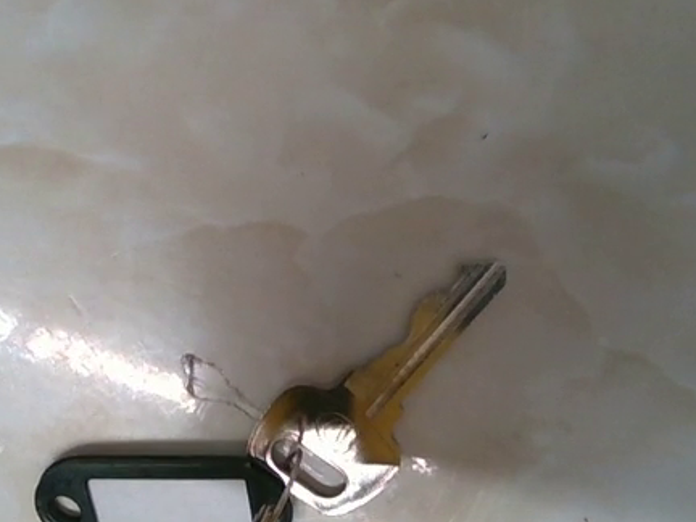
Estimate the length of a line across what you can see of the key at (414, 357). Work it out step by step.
Physical span ≈ 5.2 cm
Endpoints: (287, 485), (503, 269)
Span in pixels = √((503 − 287)² + (485 − 269)²) = 305 px
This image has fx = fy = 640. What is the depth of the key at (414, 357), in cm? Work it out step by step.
Distance = focal length × physical span / span in pixels = 640 × 5.2 / 305 = 10.9 cm
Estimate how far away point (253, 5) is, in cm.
9.2
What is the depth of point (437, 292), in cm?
10.1
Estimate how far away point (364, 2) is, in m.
0.090
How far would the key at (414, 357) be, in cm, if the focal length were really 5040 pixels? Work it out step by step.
Distance = focal length × physical span / span in pixels = 5040 × 5.2 / 305 = 85.9 cm
